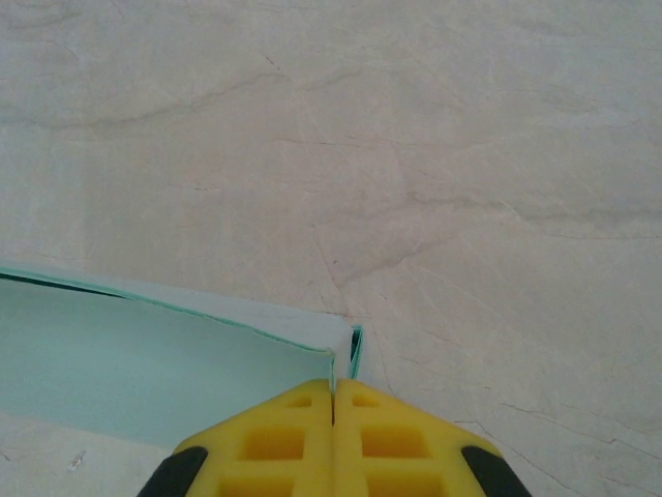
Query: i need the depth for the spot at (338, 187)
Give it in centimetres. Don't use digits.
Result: twenty-five centimetres
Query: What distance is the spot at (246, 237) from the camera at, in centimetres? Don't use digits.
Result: twenty-five centimetres
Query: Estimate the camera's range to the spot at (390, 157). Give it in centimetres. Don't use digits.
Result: twenty-six centimetres
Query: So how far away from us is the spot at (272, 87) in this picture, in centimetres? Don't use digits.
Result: twenty-nine centimetres
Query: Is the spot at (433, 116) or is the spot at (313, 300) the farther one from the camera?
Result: the spot at (433, 116)
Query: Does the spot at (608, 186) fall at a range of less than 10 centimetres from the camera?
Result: no
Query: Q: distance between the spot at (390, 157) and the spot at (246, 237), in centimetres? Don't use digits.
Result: ten centimetres
